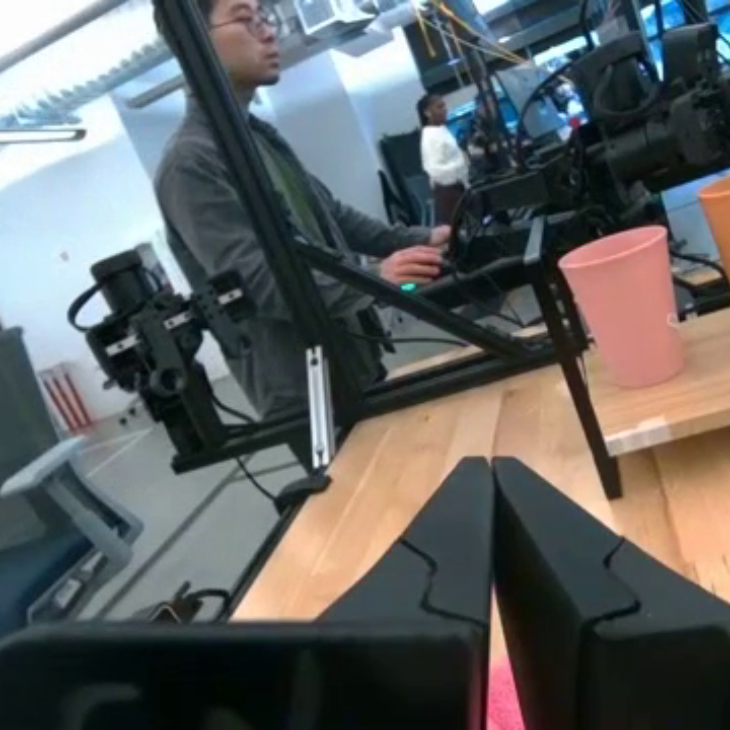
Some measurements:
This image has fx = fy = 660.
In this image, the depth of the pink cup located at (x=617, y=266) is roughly 46.5 centimetres.
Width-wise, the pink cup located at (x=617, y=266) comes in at 6.5 centimetres.
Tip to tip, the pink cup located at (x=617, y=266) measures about 12.5 centimetres.
